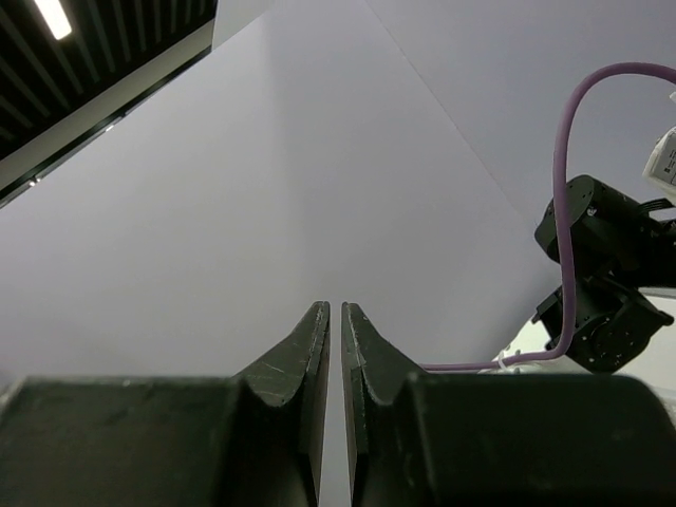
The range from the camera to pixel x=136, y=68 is 311 cm.
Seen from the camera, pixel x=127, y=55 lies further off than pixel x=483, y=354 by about 185 cm.
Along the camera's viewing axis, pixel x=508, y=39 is 72 cm out.
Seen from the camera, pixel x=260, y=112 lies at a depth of 79 cm.
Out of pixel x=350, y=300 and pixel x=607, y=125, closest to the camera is pixel x=607, y=125.
